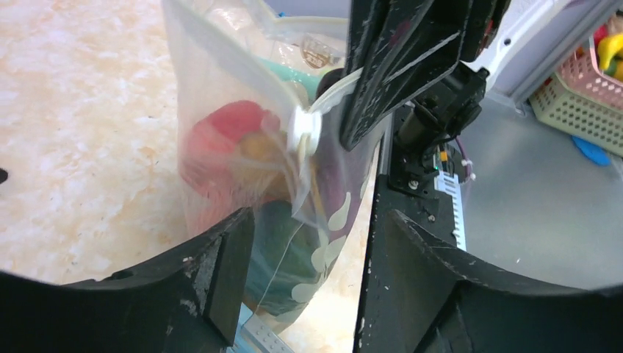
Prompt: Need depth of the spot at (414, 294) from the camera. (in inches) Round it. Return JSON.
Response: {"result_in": 4}

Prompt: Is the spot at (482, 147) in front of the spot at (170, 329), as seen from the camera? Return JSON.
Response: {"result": false}

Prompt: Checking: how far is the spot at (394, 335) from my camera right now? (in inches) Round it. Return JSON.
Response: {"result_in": 13}

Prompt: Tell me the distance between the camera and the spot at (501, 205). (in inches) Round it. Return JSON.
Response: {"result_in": 19}

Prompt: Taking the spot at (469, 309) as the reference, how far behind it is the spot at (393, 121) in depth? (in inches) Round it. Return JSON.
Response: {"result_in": 18}

